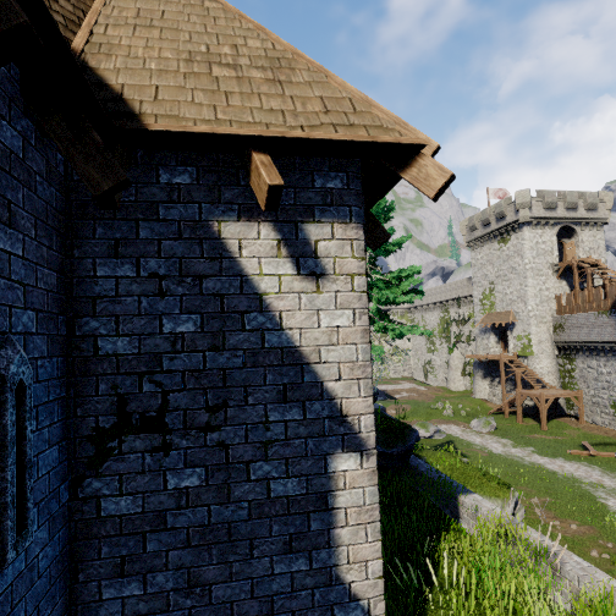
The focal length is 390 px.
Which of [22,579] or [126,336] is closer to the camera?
[22,579]

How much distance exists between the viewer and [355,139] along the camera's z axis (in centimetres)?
372

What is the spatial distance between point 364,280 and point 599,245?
50.1m

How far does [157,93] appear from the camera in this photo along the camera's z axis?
3.90 m

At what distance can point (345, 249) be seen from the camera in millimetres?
4235

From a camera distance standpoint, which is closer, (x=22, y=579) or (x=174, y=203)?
(x=22, y=579)

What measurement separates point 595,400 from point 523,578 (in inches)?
1463

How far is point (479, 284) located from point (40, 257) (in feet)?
170

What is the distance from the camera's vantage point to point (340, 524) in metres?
3.96

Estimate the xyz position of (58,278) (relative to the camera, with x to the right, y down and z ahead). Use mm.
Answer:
(-2246, -264, 3490)

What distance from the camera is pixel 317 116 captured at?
3.96 metres

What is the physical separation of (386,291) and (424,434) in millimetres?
23291

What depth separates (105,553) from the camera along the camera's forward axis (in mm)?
3524

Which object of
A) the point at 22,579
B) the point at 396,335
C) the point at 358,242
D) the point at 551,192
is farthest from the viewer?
the point at 551,192

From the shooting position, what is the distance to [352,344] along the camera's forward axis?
13.6 feet

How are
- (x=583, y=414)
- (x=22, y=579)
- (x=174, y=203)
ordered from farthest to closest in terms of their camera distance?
(x=583, y=414)
(x=174, y=203)
(x=22, y=579)

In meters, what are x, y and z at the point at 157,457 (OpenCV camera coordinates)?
(-1.45, 1.44, 3.68)

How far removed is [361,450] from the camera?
4.07 meters

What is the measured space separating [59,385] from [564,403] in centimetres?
4651

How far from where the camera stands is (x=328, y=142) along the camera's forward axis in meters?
3.70

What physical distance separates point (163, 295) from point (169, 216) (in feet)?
2.58

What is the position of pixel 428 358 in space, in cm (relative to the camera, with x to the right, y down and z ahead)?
(2093, 893, 6822)

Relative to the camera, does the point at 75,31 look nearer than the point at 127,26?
Yes
